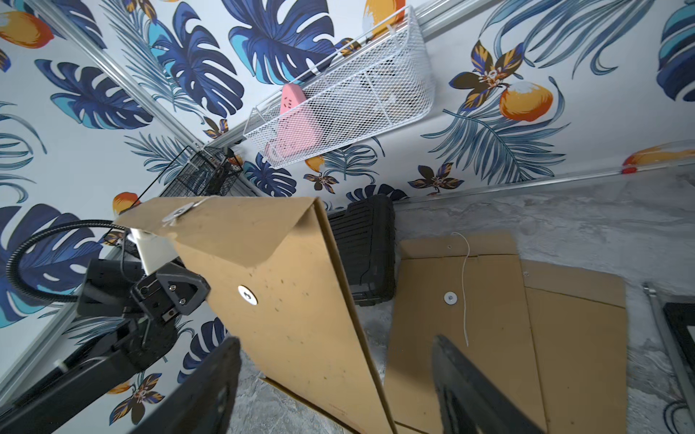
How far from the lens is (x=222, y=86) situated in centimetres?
62.7

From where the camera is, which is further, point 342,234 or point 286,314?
point 342,234

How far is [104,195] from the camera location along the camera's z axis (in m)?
0.65

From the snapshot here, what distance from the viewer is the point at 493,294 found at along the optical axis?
457mm

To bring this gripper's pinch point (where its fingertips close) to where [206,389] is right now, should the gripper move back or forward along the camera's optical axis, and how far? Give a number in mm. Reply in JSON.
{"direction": "back", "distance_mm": 23}

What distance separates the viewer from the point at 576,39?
36.7cm

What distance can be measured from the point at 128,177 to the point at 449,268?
881 millimetres

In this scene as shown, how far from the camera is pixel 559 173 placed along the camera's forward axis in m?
0.54

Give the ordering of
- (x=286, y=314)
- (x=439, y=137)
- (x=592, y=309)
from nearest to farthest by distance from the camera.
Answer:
(x=286, y=314) → (x=592, y=309) → (x=439, y=137)

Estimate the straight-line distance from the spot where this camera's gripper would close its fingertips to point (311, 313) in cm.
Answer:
13.0

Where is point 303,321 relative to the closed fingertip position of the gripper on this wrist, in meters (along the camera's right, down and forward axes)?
(-0.034, 0.050, 0.145)

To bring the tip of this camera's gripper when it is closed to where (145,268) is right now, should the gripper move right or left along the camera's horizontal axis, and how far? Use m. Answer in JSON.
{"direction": "left", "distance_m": 0.252}

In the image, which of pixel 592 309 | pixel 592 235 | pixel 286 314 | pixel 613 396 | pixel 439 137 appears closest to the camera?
pixel 286 314

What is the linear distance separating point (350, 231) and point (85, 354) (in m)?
0.52

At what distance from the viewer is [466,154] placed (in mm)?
578

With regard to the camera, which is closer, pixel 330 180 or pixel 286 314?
pixel 286 314

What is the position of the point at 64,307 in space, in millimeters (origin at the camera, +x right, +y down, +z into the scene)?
(-627, 205, 558)

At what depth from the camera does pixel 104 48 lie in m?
0.65

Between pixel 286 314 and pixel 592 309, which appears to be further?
pixel 592 309

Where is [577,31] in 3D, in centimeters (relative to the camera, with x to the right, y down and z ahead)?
(35.7, -25.0, 35.9)

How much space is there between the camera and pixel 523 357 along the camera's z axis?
1.256ft

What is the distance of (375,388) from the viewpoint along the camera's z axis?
227mm

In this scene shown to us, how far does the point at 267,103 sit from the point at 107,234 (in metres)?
0.53

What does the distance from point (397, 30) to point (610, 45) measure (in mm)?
313

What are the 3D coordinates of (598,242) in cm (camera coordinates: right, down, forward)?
(45.5, 4.9, 42.2)

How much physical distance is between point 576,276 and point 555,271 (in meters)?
0.03

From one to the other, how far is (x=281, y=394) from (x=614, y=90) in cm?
85.2
